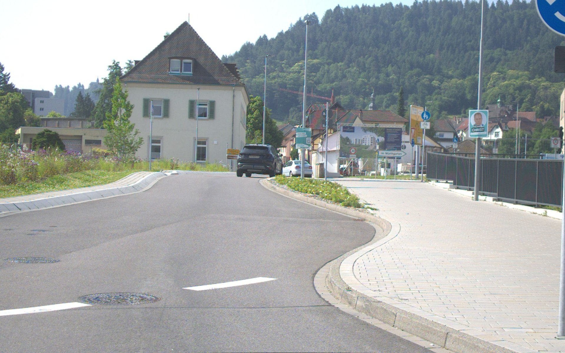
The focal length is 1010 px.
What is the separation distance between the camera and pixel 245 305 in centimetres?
989

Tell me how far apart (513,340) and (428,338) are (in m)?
0.85

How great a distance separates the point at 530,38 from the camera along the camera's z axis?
7680 millimetres

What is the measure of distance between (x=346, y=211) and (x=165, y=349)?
1654cm

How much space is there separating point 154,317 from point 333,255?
6.06 meters

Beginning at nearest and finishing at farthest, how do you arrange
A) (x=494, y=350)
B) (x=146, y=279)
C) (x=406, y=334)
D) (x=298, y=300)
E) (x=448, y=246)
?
1. (x=494, y=350)
2. (x=406, y=334)
3. (x=298, y=300)
4. (x=146, y=279)
5. (x=448, y=246)

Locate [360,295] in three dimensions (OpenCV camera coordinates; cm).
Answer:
(79, 119, 988)

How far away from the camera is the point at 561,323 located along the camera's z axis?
26.6 ft

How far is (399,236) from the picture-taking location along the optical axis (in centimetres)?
1676

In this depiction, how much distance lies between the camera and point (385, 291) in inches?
397

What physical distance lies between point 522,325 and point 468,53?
224cm

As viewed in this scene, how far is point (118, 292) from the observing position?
34.4 ft

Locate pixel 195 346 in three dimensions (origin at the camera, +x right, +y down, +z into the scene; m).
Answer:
(-0.64, 1.31, 7.66)

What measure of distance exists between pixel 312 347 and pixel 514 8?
3.01 metres

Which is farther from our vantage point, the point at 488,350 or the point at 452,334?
the point at 452,334

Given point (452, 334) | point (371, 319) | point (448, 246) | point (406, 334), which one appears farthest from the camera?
point (448, 246)

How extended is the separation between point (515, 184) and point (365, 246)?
43.9 feet

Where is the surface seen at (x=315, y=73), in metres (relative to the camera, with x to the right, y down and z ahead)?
(1.37, -3.92, 39.84)

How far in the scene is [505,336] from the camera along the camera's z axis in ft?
25.4

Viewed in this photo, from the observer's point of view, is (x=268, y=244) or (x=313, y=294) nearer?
(x=313, y=294)

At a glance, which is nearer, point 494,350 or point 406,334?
point 494,350

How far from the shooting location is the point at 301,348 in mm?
7679

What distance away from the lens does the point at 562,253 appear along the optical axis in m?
14.3
